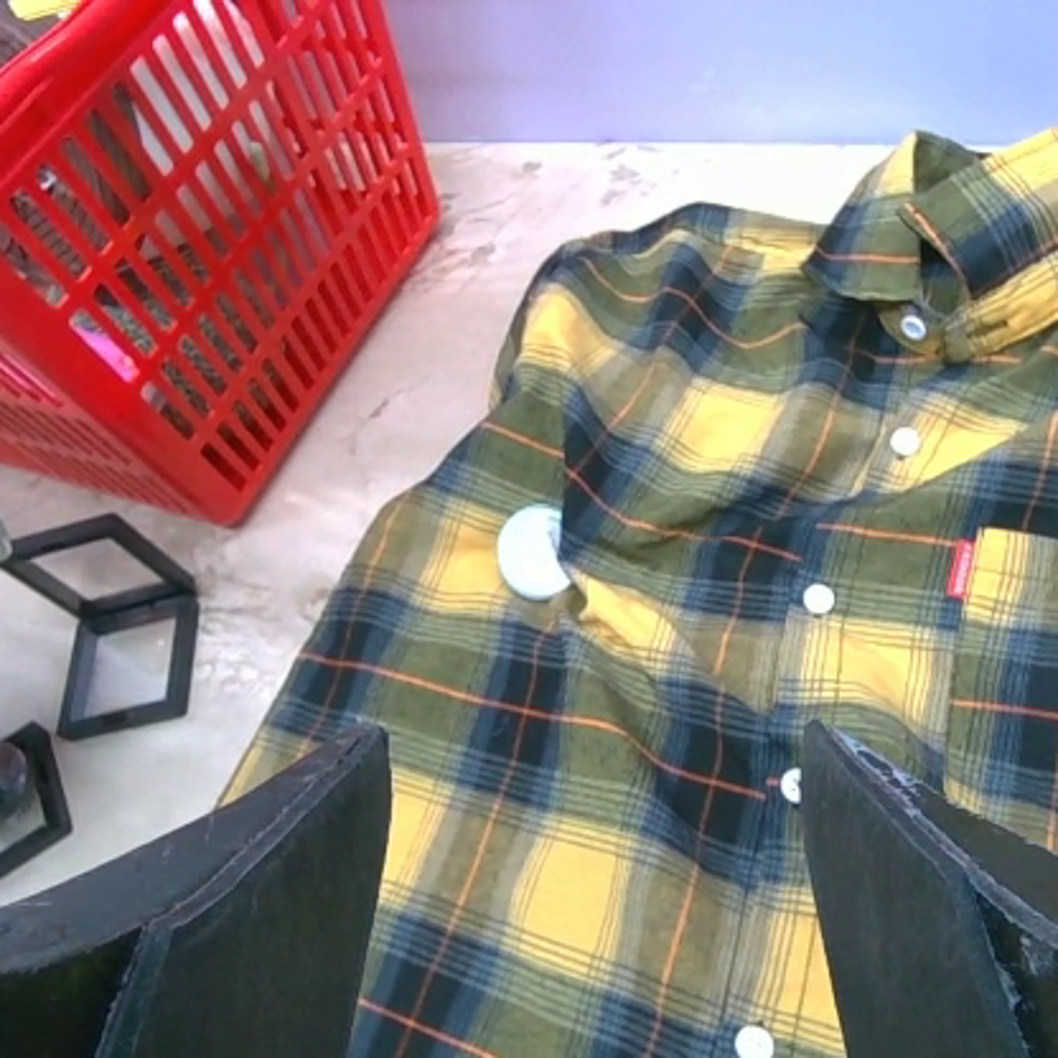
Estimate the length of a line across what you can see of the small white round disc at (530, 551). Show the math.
Physical size ≈ 4.1 cm
Edge pixels: (524, 508), (538, 599)
Size in pixels = √((538 − 524)² + (599 − 508)²) = 92 px
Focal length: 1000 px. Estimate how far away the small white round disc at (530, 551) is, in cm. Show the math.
Depth = focal length × physical size / size in pixels = 1000 × 4.1 / 92 = 44.6 cm
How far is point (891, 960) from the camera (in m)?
0.102
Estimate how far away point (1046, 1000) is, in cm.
6.7
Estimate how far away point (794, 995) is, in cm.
34.5
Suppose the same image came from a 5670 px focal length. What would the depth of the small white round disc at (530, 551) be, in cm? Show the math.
Depth = focal length × physical size / size in pixels = 5670 × 4.1 / 92 = 252.7 cm
